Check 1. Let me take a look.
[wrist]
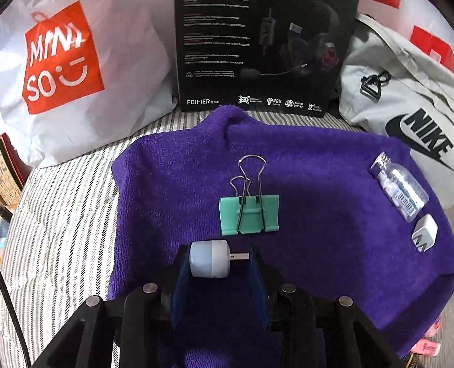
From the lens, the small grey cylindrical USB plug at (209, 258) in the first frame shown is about 0.100 m away.
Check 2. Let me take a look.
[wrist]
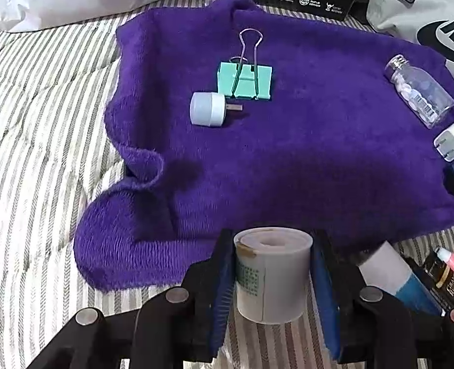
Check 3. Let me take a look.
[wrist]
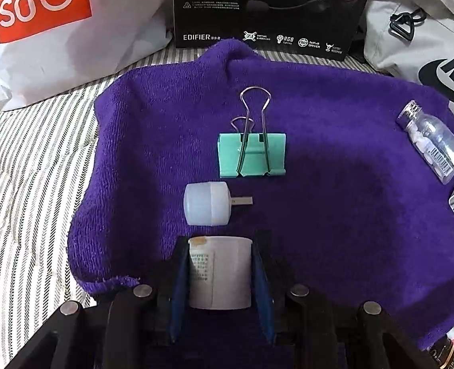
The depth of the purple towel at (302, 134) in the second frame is 0.220 m.
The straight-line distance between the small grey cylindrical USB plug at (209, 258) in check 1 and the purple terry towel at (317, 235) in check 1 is 0.086 m.
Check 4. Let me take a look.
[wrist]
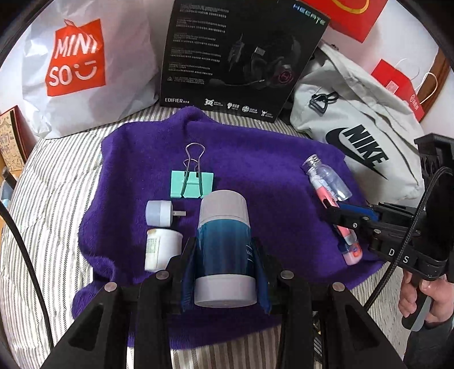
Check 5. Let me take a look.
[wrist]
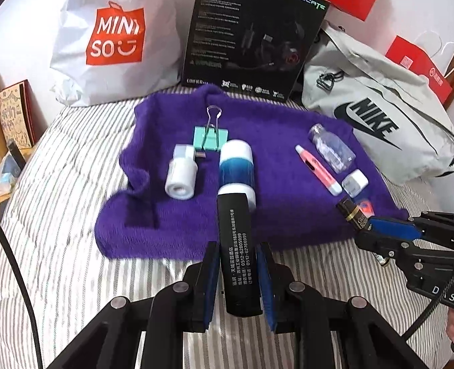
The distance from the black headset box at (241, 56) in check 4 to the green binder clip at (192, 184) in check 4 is 0.192 m.
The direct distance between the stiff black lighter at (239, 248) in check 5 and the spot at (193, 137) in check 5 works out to 0.181 m.
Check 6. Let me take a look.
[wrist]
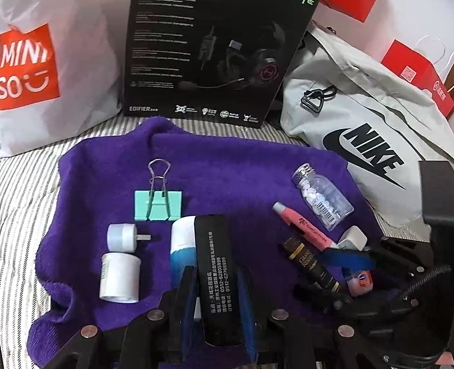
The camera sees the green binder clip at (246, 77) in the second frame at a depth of 0.221 m.
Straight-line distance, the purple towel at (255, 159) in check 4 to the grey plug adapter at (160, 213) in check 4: 0.143 m.
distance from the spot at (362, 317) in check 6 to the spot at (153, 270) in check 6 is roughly 0.162 m
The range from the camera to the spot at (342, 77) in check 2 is 0.263 m.
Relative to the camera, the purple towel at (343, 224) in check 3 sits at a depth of 0.140 m.
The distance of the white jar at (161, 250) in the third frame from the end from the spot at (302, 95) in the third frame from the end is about 0.315 m.
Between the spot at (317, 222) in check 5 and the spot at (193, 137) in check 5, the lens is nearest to the spot at (317, 222) in check 5.
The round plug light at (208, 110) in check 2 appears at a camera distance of 0.193 m.
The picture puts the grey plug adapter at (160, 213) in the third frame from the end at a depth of 0.133 m.
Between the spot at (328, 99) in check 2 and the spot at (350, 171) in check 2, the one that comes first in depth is the spot at (350, 171) in check 2.
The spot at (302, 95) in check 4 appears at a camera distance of 0.265 m.
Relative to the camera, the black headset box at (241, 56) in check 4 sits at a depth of 0.199 m.
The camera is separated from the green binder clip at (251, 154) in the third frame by 0.145 m.
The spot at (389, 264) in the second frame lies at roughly 0.148 m from the camera.
